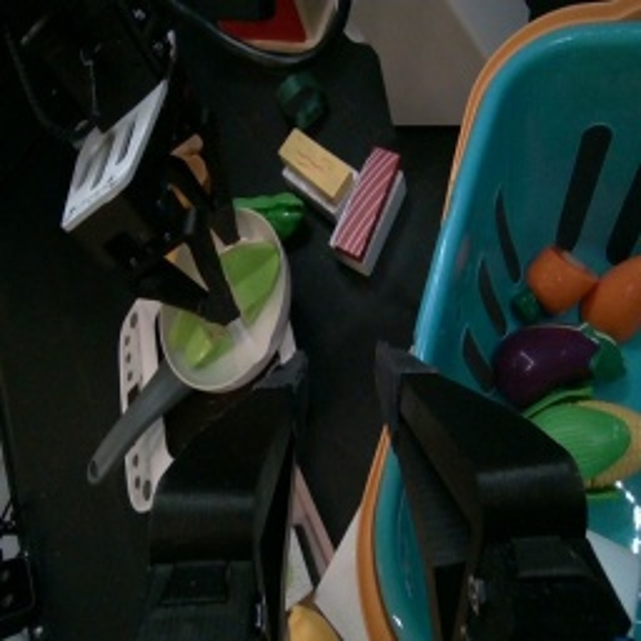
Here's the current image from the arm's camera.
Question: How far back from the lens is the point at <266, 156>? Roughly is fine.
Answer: 43 centimetres

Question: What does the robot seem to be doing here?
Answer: It seems to be handling toy food in a small pan, with another gripper reaching into the pan.

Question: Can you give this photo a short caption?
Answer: Robot grippers at work over a dark table with toy food, a small pan and a teal basket.

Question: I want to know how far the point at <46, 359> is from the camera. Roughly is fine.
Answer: 47 centimetres

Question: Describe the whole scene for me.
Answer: A black two-fingered gripper reaches in from the bottom of the view over a dark surface, while another robot arm reaches into a small pan with green pieces in it. Two small blocks, one yellow on top and one with red and white stripes, lie near the middle. On the right, a teal basket with an orange outer rim holds toy vegetables, including an eggplant and an ear of corn.

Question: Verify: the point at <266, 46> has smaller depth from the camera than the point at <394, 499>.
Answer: no

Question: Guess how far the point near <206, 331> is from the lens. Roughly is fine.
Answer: 31 centimetres

